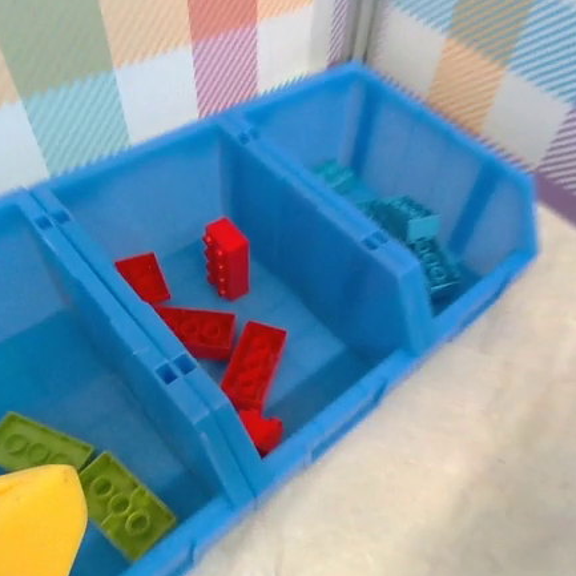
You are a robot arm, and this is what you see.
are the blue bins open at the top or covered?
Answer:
open at the top
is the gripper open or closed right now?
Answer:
can't tell, only one tip shows
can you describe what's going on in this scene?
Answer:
a row of blue plastic bins sits on a pale, soft-looking surface in front of a checked fabric backdrop. toy bricks are sorted by colour, with green ones on the left, red ones in the middle and teal ones on the right. a yellow rounded tip, probably part of the gripper, pokes in at the lower left.
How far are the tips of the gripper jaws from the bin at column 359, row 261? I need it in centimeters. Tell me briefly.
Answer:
About 27.0 centimetres.
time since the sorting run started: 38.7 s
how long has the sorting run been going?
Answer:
it's been going for 38.7 seconds.
